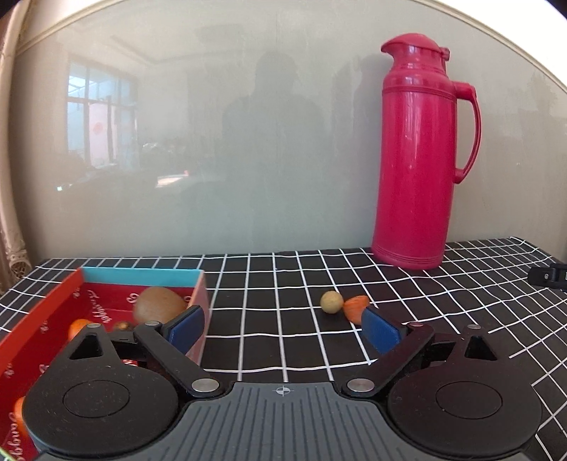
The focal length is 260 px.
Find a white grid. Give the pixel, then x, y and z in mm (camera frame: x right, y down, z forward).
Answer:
(269, 319), at (-15, 83, 285)

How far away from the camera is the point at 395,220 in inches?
15.40

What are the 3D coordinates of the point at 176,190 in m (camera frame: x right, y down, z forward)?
(-0.192, -0.098, 0.441)

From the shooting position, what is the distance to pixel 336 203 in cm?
47.3

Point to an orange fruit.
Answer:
(79, 327)

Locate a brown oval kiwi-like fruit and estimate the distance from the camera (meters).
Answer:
[160,306], 0.228 meters

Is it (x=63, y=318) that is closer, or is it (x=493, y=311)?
(x=63, y=318)

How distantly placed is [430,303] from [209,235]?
1.254 ft

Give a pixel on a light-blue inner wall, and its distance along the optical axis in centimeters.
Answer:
(142, 275), 26.5 centimeters

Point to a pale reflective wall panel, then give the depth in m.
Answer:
[213,142], 0.419 m

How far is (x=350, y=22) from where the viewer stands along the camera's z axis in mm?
348

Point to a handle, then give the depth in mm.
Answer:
(476,130), 311 mm

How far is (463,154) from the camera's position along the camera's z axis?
1.481ft

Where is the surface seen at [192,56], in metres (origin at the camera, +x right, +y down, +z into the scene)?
(-0.159, -0.329, 0.358)

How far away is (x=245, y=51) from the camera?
36.4 centimetres

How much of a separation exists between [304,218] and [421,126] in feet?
0.854

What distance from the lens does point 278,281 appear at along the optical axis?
365 millimetres

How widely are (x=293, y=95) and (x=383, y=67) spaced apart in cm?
18.5

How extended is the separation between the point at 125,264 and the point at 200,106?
11.86 inches

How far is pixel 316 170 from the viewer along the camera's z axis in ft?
1.476

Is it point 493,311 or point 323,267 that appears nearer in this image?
point 493,311

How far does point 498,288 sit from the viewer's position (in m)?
0.313

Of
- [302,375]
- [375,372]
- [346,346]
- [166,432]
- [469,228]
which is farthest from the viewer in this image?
[469,228]
